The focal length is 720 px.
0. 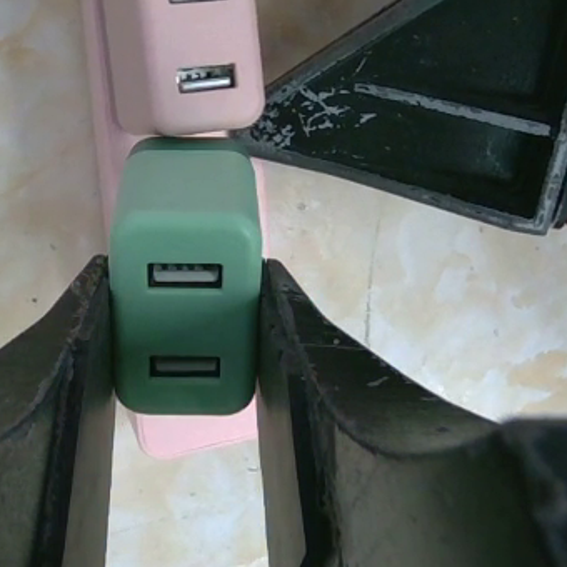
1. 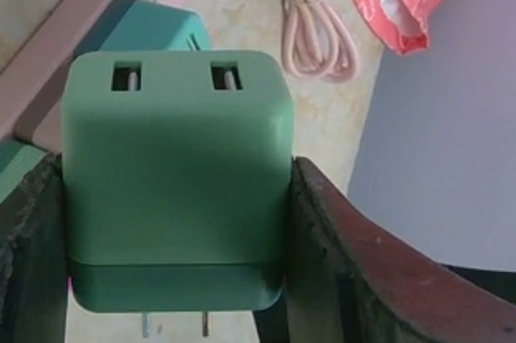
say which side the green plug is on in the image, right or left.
Left.
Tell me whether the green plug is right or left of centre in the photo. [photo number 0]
Left.
